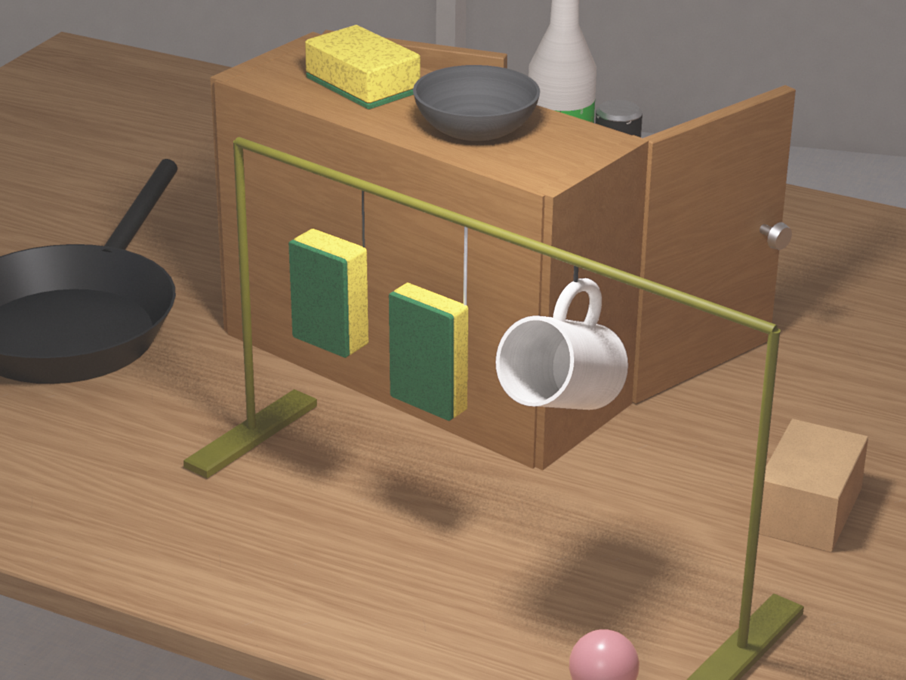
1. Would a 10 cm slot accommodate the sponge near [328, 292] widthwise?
yes
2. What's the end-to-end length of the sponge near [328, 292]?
I'd put the sponge near [328, 292] at 10 cm.
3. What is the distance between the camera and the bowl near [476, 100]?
Roughly 196 cm from the viewpoint.
